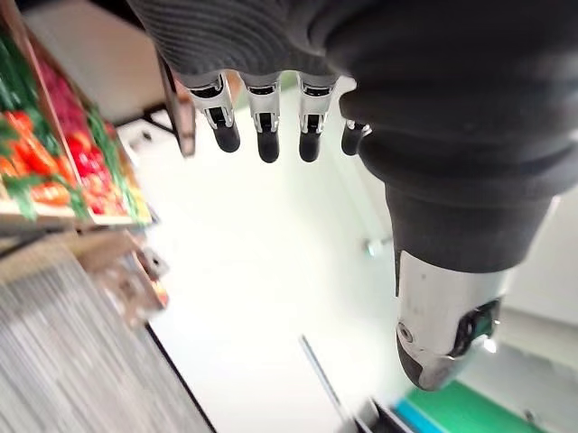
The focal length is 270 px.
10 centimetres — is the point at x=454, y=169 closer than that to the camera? Yes
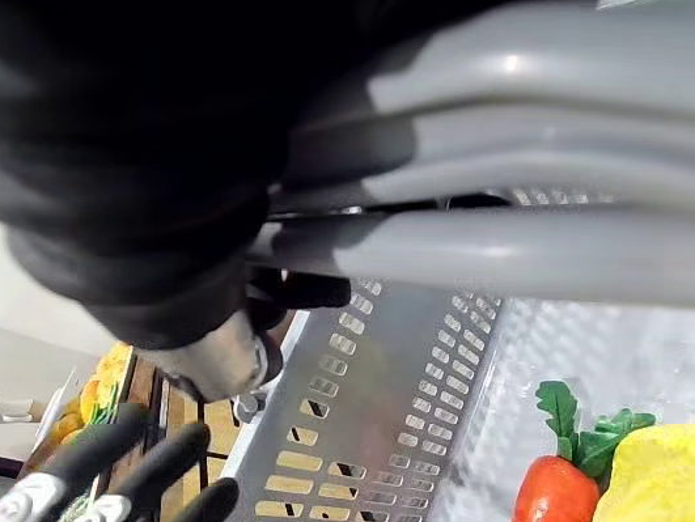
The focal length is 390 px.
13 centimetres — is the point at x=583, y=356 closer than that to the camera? No
